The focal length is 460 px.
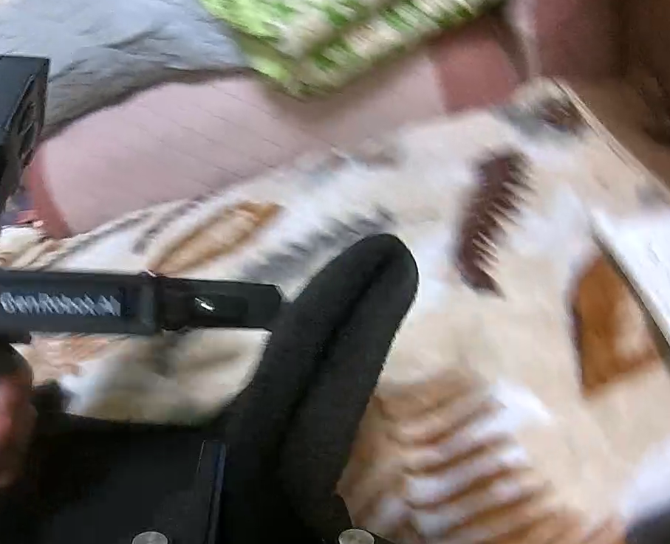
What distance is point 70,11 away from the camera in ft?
1.856

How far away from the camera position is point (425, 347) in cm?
25.9

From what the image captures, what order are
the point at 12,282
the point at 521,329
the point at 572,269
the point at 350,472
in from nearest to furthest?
1. the point at 12,282
2. the point at 350,472
3. the point at 521,329
4. the point at 572,269

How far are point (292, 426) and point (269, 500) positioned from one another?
0.062ft

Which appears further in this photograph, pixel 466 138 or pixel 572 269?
pixel 466 138

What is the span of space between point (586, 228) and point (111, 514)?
1.173ft

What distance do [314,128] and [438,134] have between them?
162mm

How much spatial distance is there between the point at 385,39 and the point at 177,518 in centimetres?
51.6

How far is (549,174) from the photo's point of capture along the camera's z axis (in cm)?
36.9

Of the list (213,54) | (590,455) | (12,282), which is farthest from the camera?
(213,54)

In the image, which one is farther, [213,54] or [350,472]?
[213,54]

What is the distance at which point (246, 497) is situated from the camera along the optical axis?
0.295 feet

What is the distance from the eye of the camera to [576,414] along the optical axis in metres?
0.195

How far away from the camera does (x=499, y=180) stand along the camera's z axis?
0.383 meters

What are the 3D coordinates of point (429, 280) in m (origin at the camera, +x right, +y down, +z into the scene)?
(0.064, 0.004, 0.303)

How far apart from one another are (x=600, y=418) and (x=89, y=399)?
345 mm

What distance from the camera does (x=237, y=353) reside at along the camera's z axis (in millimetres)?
305

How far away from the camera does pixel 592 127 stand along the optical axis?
1.342ft

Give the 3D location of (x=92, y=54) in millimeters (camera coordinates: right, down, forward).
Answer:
(-328, -333, 540)

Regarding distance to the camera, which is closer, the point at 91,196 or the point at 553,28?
the point at 553,28

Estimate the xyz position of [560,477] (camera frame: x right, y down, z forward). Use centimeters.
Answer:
(10.7, 8.6, 17.3)

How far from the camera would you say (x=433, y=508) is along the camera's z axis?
18.1cm

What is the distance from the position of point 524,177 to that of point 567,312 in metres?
0.172
